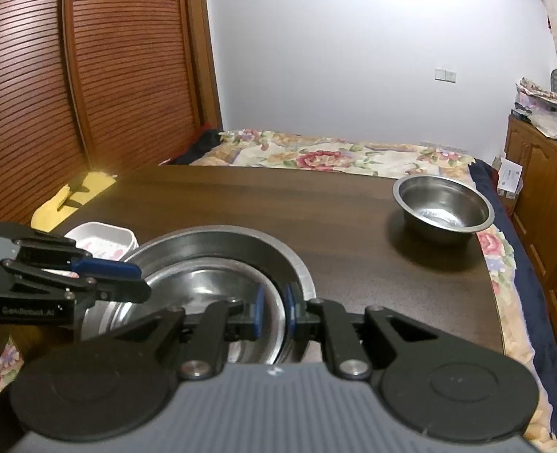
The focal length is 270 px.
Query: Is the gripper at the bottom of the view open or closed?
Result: Slightly open, with a narrow gap
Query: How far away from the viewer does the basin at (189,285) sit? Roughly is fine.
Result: Approximately 189 millimetres.
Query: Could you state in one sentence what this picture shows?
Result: The picture shows black robotic grippers near metal bowls on a dark brown table, with a floral cloth along the table's edges.
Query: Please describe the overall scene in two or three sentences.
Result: A dark brown table stands in a room with a pale wall, a slatted wooden panel on the left and wooden furniture on the right. Metal bowls rest on the table, with a floral cloth visible around its far and right edges. Black robotic gripper parts with some blue tips extend into view from the left and the bottom.
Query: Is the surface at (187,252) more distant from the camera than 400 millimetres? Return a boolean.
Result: False
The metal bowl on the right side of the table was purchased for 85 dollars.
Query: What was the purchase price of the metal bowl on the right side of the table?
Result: The bowl was purchased for 85 dollars.
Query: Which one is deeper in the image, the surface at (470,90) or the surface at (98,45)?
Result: The farther one is the surface at (470,90).
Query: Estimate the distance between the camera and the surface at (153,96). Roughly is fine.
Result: The depth is 1051 millimetres.
